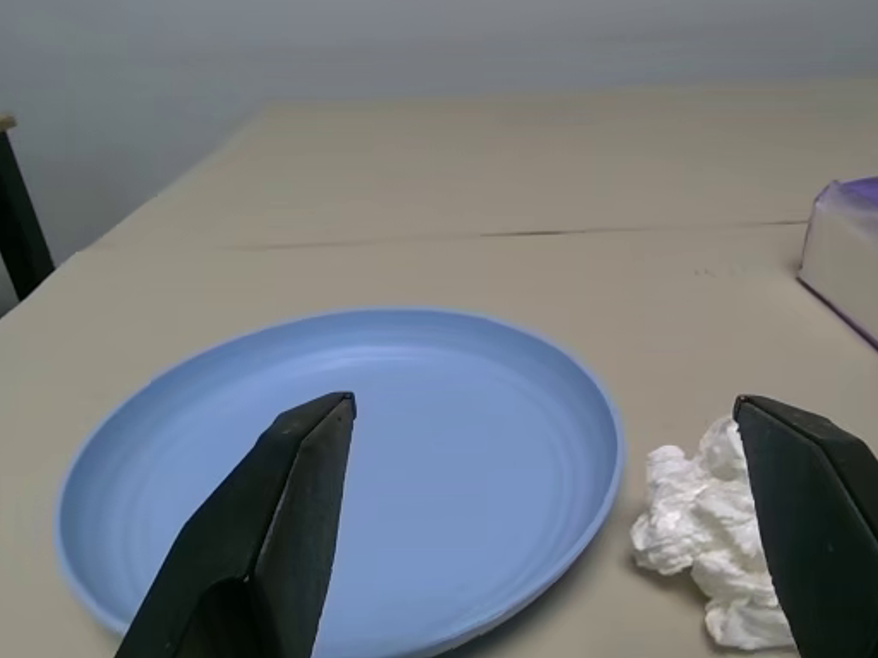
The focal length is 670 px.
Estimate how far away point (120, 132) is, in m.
1.39
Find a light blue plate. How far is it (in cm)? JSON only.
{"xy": [489, 451], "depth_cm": 25.9}
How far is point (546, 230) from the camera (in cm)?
48.9
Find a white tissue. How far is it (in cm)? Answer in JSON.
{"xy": [698, 525], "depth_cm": 19.3}
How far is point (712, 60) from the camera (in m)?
1.25
